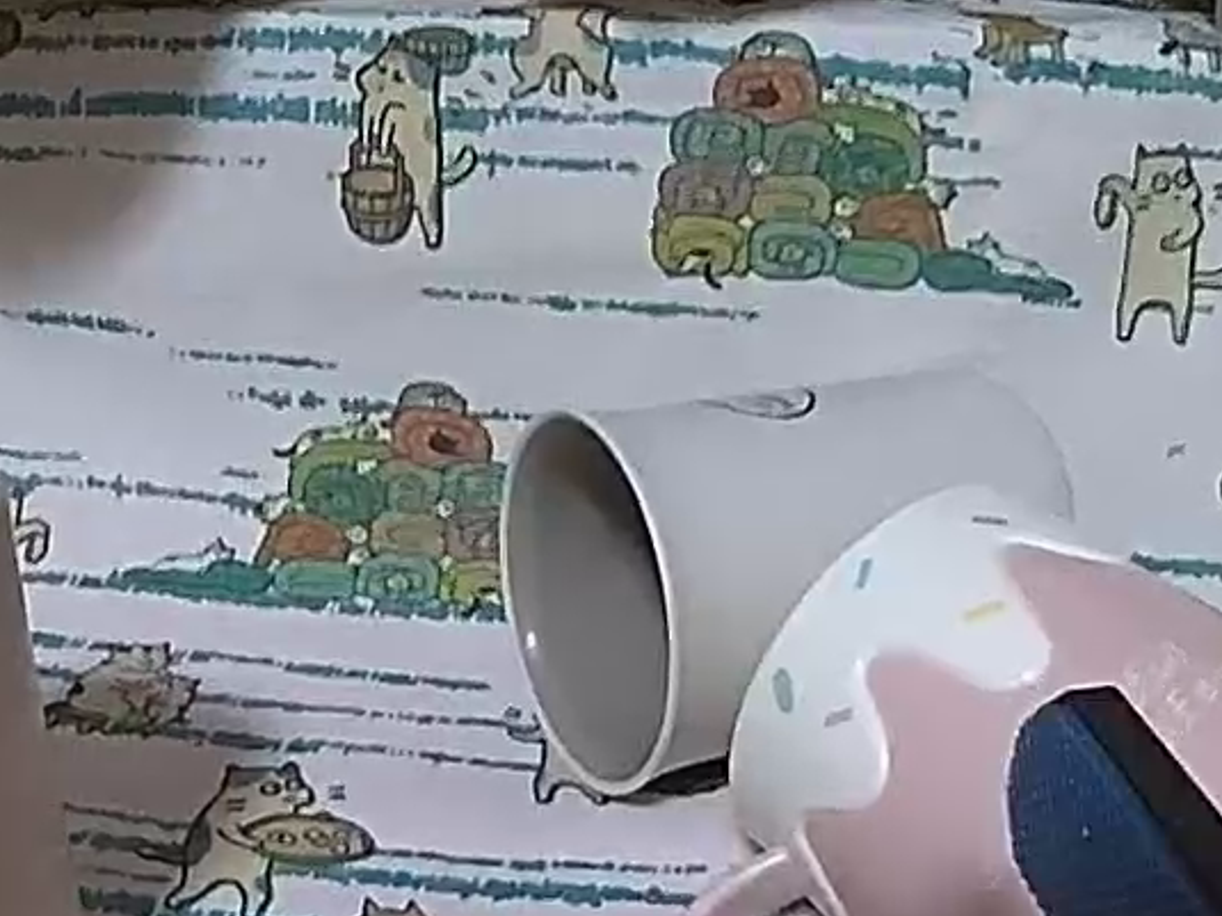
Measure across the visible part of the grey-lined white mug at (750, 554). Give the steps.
Physical size: about 13.3 cm
Opposite edges: (514, 628), (1063, 457)
Apparent size = sqrt((1063 - 514)^2 + (628 - 457)^2) = 575 px
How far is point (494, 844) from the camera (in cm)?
27.0
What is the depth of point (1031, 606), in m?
0.199
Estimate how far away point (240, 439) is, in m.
0.379
